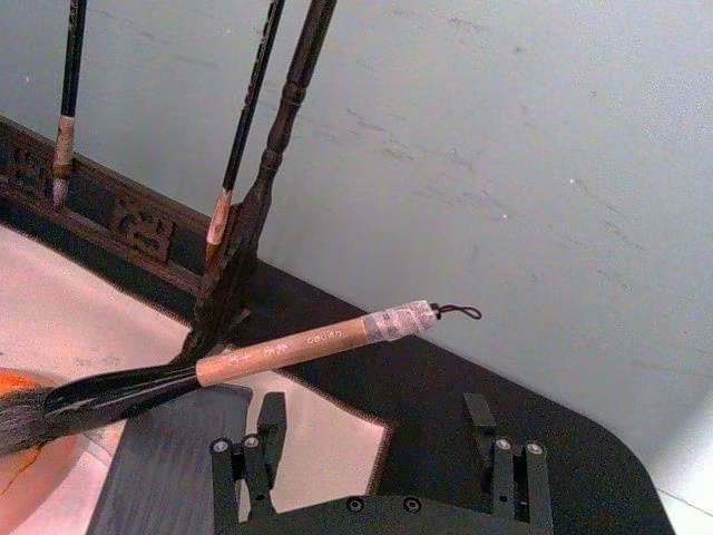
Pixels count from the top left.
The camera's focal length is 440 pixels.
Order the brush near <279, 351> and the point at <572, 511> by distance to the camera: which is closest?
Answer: The brush near <279, 351>
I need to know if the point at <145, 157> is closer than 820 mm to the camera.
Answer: Yep
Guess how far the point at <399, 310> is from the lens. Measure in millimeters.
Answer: 205 mm
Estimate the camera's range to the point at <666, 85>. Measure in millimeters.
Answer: 345 mm
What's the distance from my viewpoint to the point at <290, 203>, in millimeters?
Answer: 472 mm
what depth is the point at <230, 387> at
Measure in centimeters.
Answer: 25.2 cm
